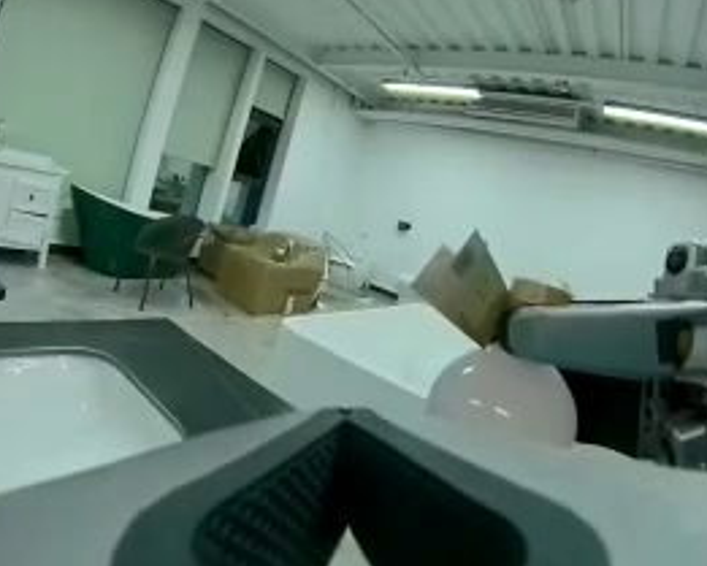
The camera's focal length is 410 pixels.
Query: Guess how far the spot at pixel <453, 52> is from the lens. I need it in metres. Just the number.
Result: 3.496
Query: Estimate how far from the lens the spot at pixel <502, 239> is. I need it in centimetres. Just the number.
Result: 461.3
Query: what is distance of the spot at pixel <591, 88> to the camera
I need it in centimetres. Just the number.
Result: 349.1
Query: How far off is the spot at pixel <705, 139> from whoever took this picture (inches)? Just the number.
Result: 135.5
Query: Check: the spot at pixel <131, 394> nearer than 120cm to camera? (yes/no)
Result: yes
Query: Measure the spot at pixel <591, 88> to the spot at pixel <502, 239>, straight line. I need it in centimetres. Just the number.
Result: 193.4
